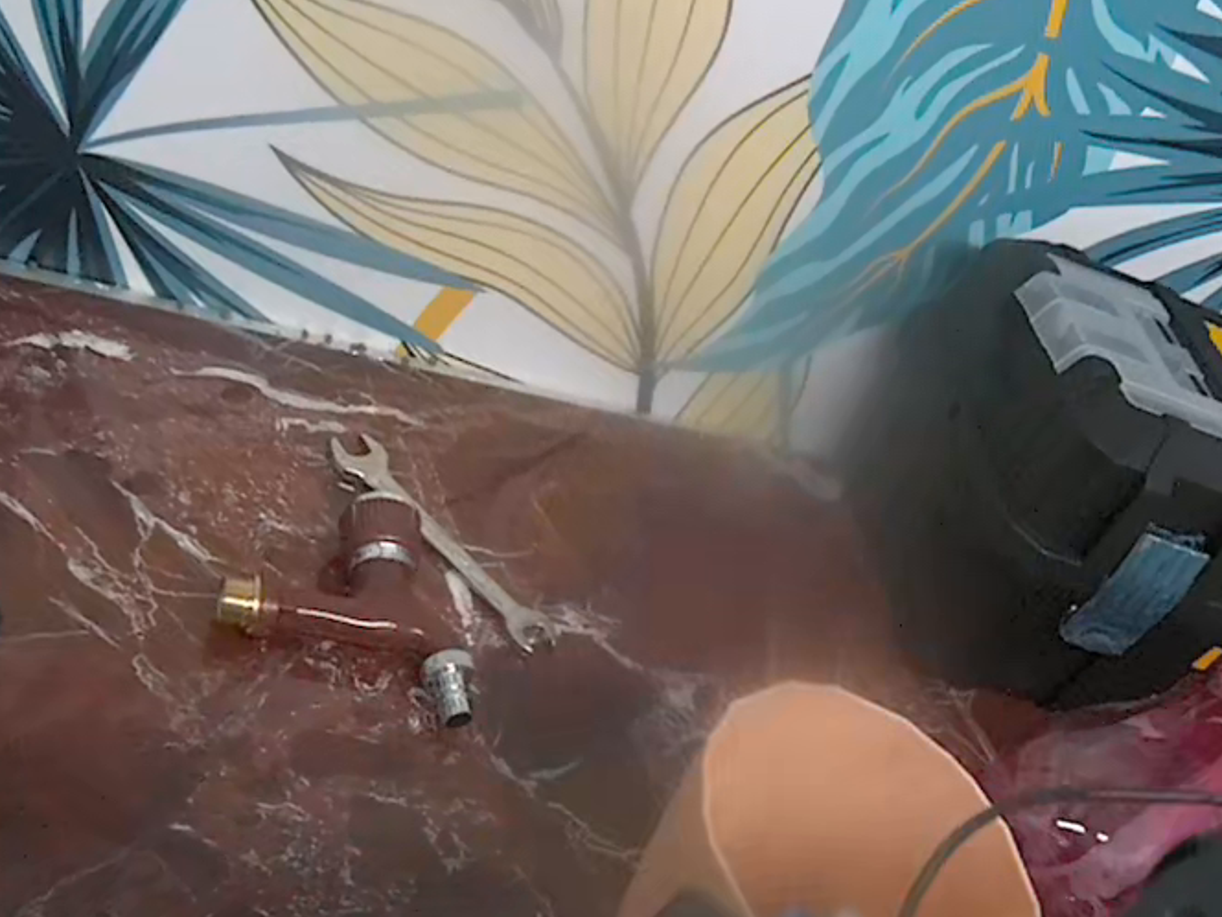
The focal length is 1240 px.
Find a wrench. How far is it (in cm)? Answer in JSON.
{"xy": [363, 464], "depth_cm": 62.4}
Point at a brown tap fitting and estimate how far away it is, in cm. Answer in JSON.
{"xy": [389, 610], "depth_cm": 54.9}
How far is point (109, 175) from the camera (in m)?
0.62
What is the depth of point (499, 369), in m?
0.76
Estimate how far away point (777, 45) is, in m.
0.66
